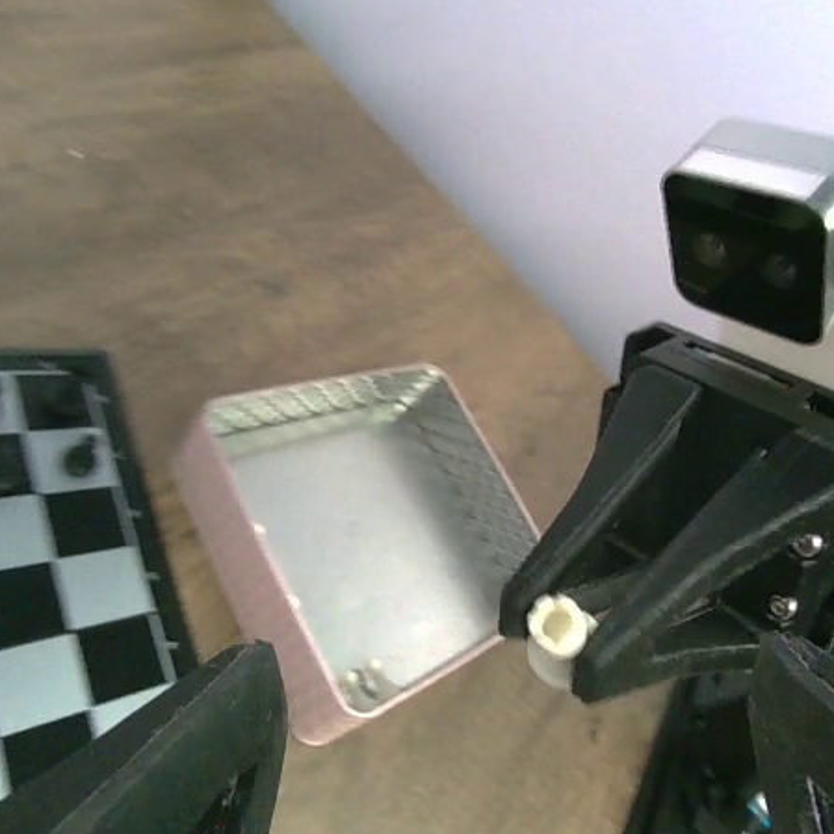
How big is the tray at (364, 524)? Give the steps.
Actual size ≈ 18.2 cm
Edge pixels: (291, 384), (437, 677)
Size in the image = √((437 − 291)² + (677 − 384)²) = 327 px
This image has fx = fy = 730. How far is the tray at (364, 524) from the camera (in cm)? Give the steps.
Distance = focal length × actual size / size in the image = 730 × 18.2 / 327 = 40.6 cm
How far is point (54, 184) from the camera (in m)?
0.426
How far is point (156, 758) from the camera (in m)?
0.064
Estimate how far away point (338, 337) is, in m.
0.507
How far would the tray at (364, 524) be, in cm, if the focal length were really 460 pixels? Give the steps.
Distance = focal length × actual size / size in the image = 460 × 18.2 / 327 = 25.6 cm
